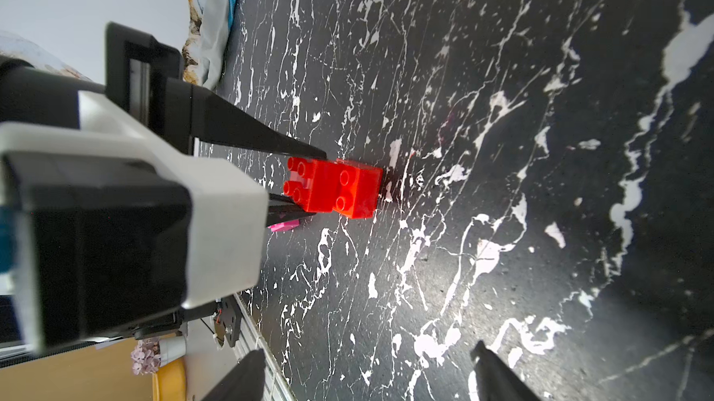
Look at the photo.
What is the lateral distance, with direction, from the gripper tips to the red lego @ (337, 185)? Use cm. Left by 2.3 centimetres.
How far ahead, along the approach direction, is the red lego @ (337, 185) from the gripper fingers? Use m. 0.100 metres.
